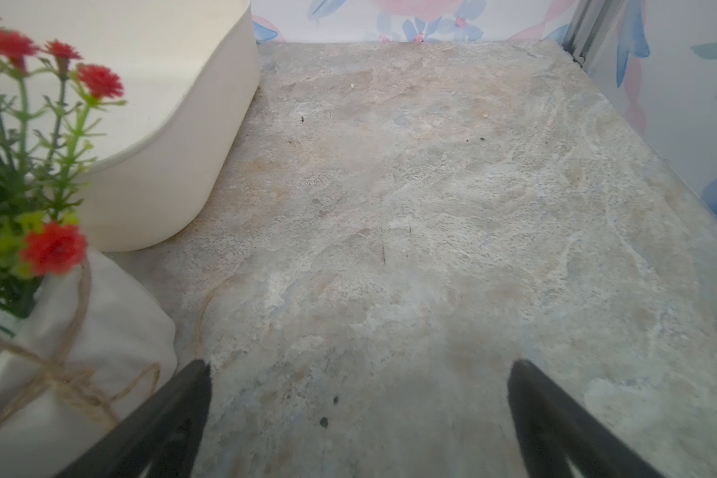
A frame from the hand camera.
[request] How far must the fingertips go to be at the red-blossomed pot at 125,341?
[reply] 115 millimetres.
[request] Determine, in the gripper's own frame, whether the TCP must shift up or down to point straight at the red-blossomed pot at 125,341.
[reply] Down.
